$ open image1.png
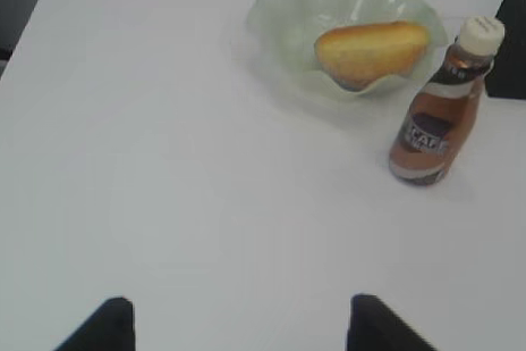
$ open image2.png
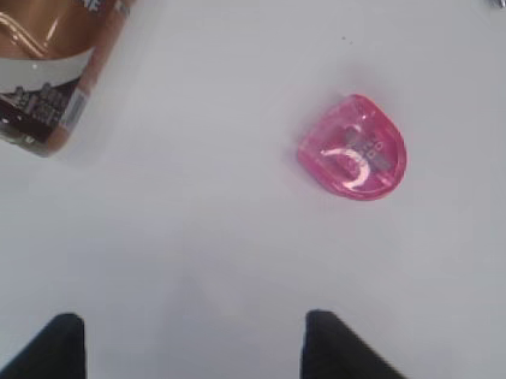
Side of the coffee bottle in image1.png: right.
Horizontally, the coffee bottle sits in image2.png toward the left.
